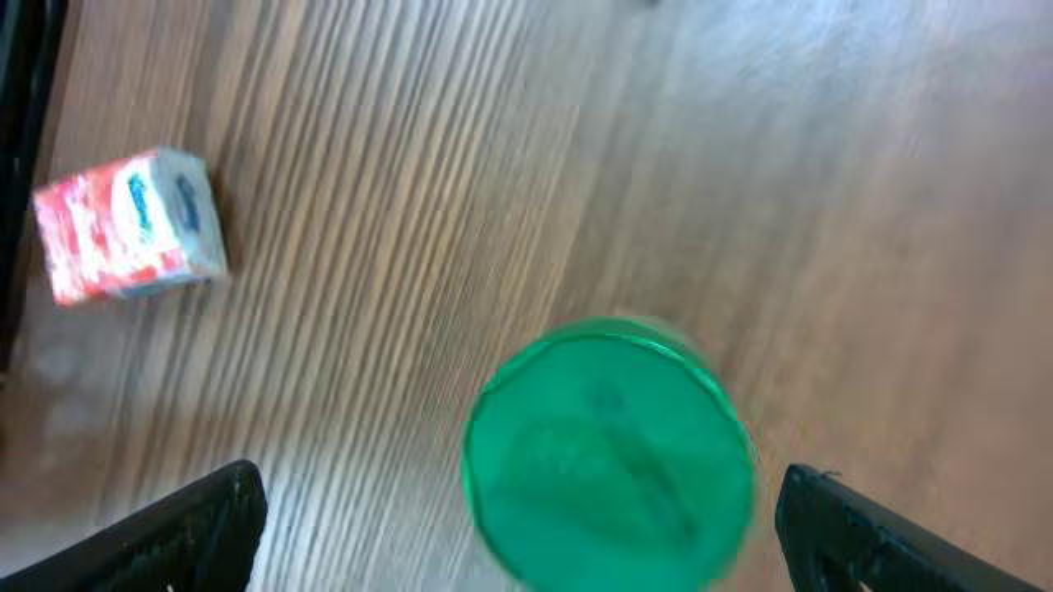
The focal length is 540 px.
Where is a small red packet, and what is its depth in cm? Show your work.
Position in the image: (125, 216)
Edge pixels: (45, 243), (212, 207)
Size in the image = sqrt((212 - 45)^2 + (243 - 207)^2) = 171 px
Actual size: about 6.8 cm
Distance from the camera = focal length * actual size / size in the image = 540 * 6.8 / 171 = 21.5 cm
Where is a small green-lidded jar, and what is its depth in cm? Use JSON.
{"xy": [609, 462], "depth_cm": 10.5}
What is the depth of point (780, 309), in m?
0.185
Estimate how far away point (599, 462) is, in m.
0.106
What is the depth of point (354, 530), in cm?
22.7
